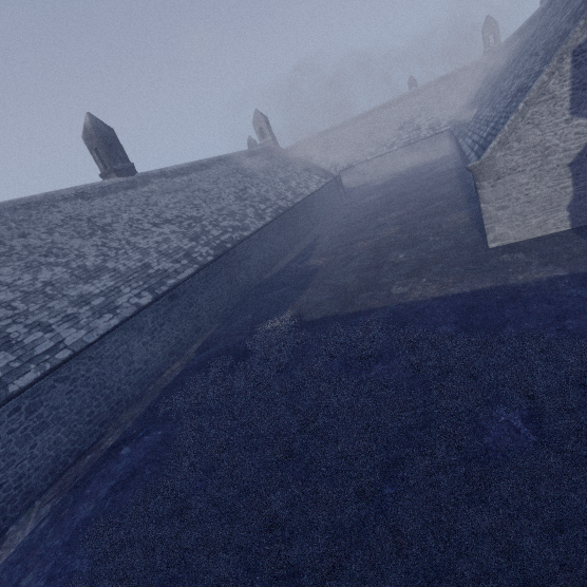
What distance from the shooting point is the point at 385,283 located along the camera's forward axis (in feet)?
45.6

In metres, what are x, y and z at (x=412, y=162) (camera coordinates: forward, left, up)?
(45.07, -15.92, 17.61)

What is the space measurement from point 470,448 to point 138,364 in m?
11.7

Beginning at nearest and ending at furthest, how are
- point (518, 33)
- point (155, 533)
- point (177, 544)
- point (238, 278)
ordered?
point (177, 544) → point (155, 533) → point (238, 278) → point (518, 33)

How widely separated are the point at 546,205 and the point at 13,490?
1889 centimetres

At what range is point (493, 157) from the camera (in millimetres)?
11808

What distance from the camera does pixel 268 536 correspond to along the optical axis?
218 inches

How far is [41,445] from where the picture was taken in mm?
10007

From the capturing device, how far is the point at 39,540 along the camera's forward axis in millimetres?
8077

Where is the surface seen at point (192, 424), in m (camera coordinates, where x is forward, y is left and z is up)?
(9.19, 2.73, -3.56)

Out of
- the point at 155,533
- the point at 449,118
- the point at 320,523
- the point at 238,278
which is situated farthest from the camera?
the point at 449,118

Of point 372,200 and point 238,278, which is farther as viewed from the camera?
point 372,200

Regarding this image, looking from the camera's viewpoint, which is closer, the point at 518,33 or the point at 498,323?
the point at 498,323

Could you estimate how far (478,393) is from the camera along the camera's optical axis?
6.59 metres

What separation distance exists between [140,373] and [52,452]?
370 centimetres

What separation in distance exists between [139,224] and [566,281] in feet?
61.1

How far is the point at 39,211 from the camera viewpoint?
16.5 meters

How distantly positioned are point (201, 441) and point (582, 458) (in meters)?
7.78

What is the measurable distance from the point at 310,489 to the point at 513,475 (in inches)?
129

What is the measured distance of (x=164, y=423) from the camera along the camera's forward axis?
34.9 feet

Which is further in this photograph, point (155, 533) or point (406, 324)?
point (406, 324)

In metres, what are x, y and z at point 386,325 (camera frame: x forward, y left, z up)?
(10.86, -3.02, -1.03)

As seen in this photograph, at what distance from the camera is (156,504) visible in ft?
23.7
